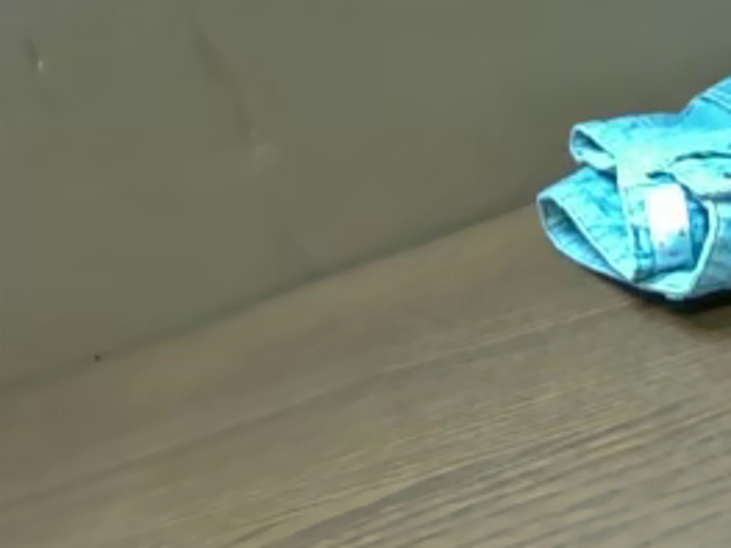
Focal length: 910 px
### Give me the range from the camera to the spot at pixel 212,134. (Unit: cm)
60.1

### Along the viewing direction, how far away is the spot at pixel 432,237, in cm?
64.2

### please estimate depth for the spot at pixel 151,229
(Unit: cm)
63.5

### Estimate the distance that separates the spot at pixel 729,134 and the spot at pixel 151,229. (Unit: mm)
381

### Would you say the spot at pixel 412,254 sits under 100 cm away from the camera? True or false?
true

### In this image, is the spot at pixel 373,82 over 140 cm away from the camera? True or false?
false

